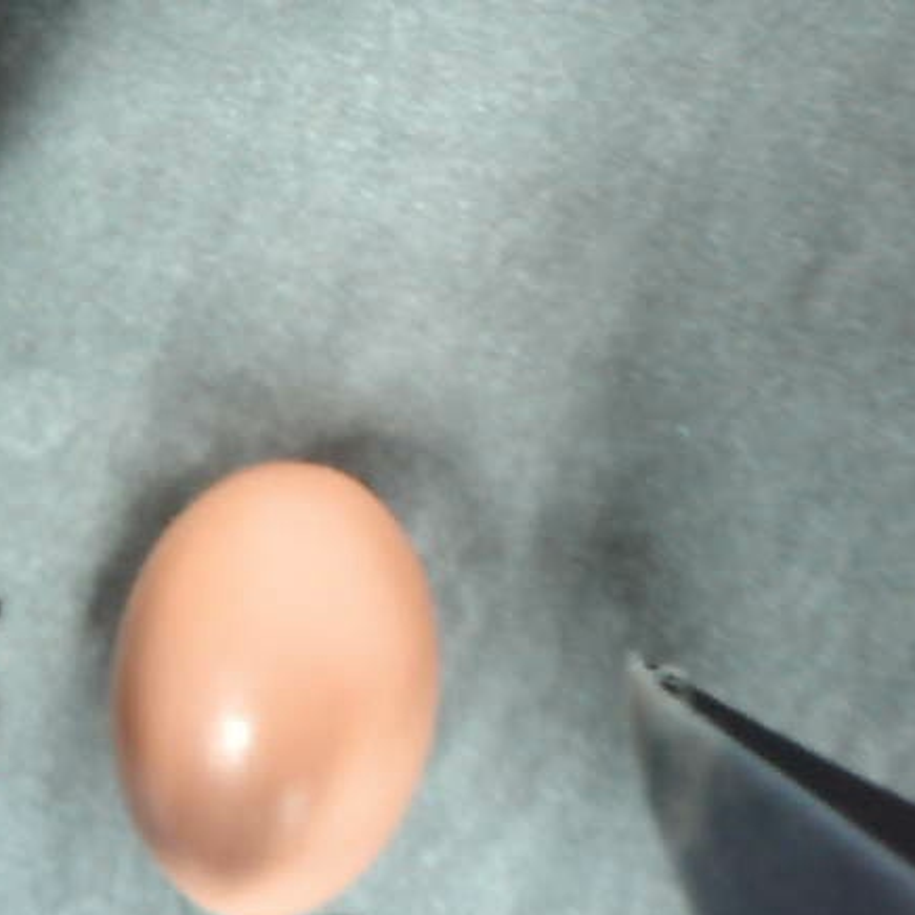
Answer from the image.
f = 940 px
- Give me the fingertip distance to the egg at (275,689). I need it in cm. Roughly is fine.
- roughly 2 centimeters
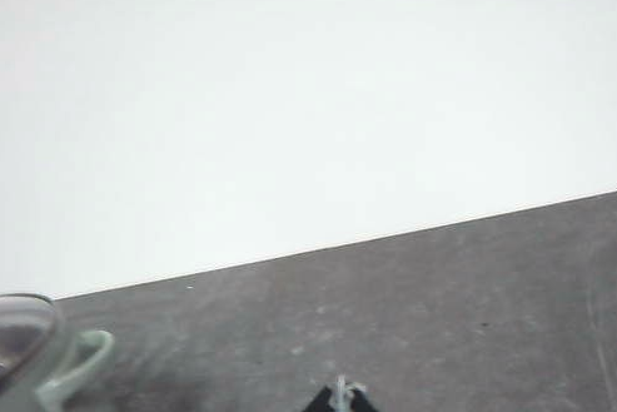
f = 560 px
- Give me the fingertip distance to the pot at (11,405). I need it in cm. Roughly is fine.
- roughly 28 centimeters
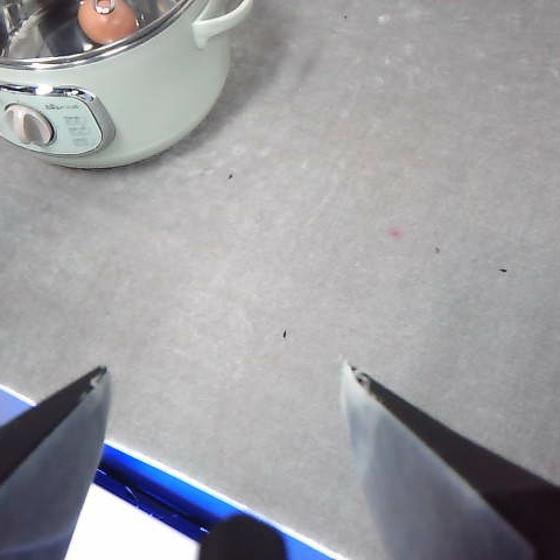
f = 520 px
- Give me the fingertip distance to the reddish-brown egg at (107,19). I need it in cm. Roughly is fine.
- roughly 45 centimeters
